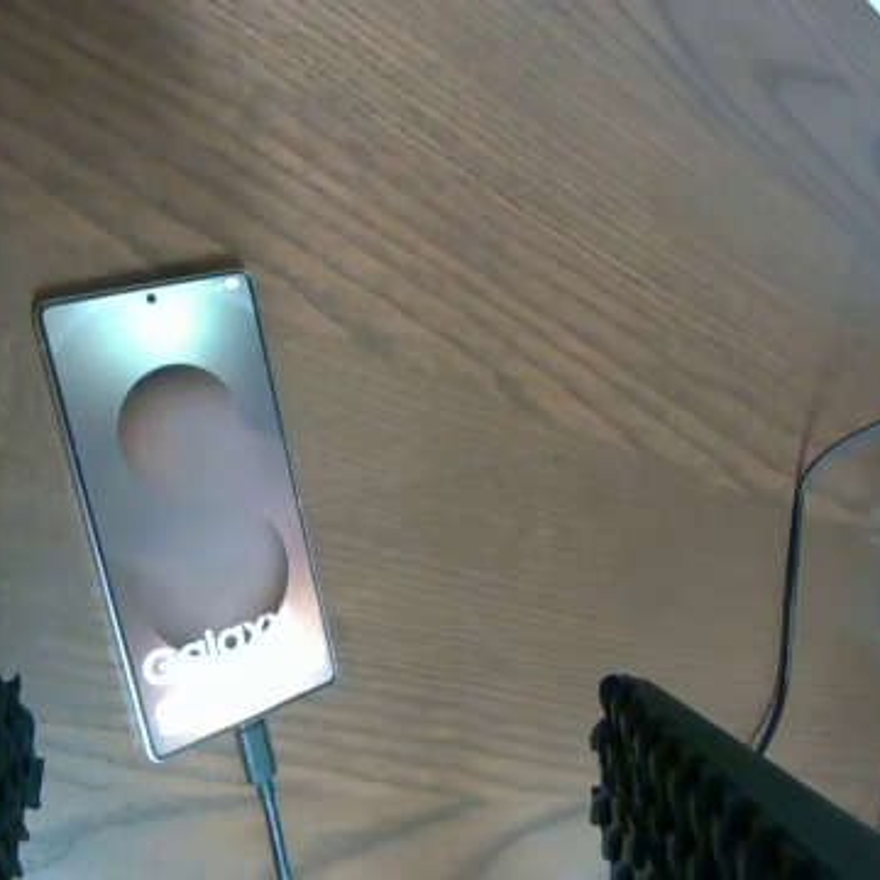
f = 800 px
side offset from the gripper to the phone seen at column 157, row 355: 2.3 in to the left
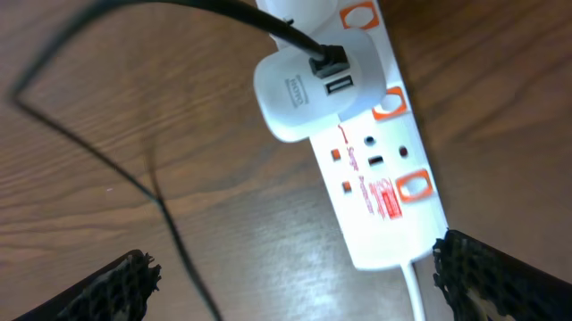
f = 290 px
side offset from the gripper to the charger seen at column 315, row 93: 0.6 in to the right
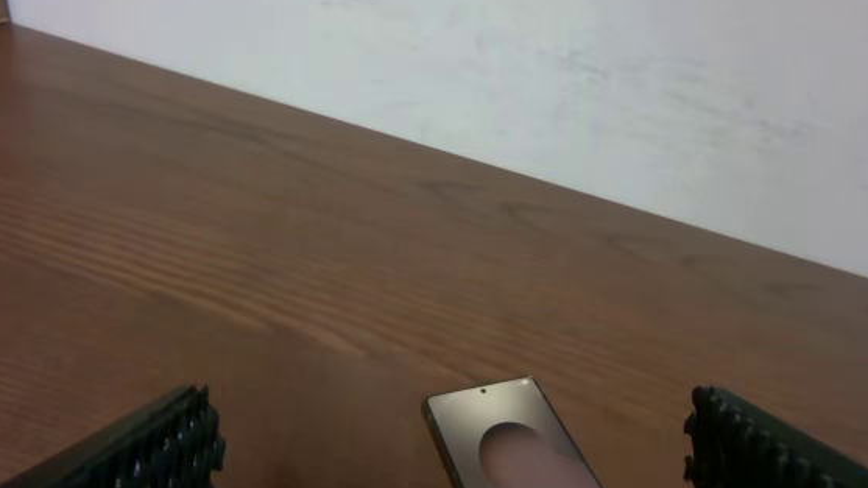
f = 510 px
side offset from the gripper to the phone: 1.1 in to the right
